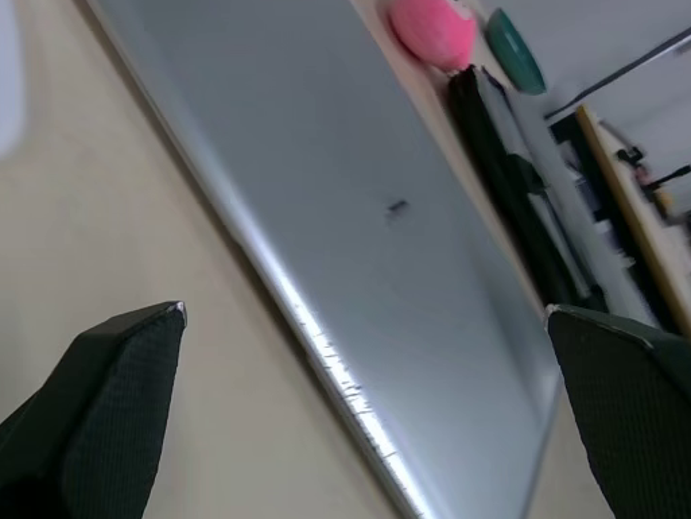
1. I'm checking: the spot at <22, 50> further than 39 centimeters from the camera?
No
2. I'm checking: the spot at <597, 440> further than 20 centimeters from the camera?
No
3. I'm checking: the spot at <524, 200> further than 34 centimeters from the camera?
Yes
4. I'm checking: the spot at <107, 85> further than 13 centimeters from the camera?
Yes
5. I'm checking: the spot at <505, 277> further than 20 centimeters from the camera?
Yes
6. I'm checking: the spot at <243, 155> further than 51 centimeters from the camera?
No
